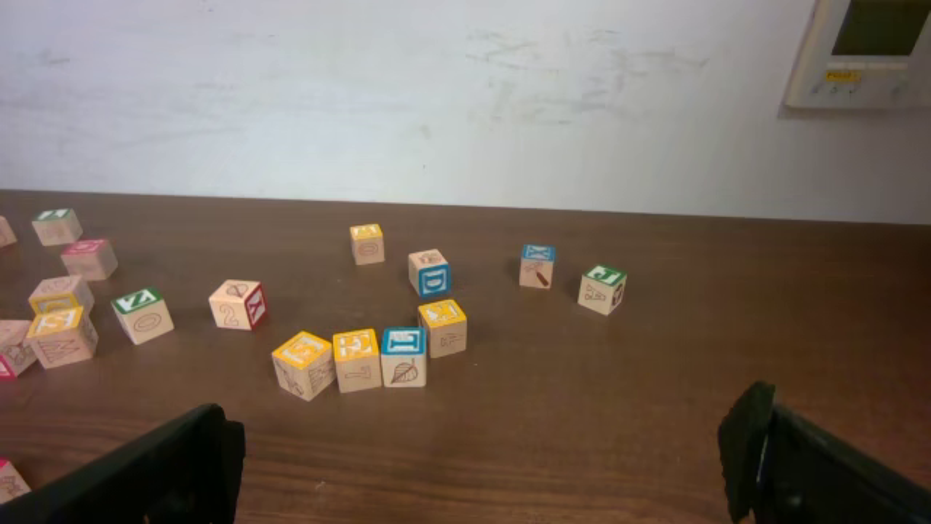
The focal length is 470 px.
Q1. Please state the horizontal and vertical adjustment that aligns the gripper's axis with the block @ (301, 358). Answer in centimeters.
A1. It's 11.0 centimeters left and 12.4 centimeters down in the gripper's frame.

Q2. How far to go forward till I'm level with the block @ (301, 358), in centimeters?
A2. Estimated 19.3 centimeters.

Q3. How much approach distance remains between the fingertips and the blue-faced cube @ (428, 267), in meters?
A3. Estimated 0.321 meters.

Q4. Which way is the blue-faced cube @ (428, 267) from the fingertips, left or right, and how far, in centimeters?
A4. Should be 3.2 centimeters left.

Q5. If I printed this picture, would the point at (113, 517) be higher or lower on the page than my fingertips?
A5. In the picture, the point at (113, 517) appears lower than the fingertips.

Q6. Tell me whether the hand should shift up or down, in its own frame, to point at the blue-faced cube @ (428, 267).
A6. Move the gripper down.

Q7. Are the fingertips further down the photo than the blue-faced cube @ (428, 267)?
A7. Yes.

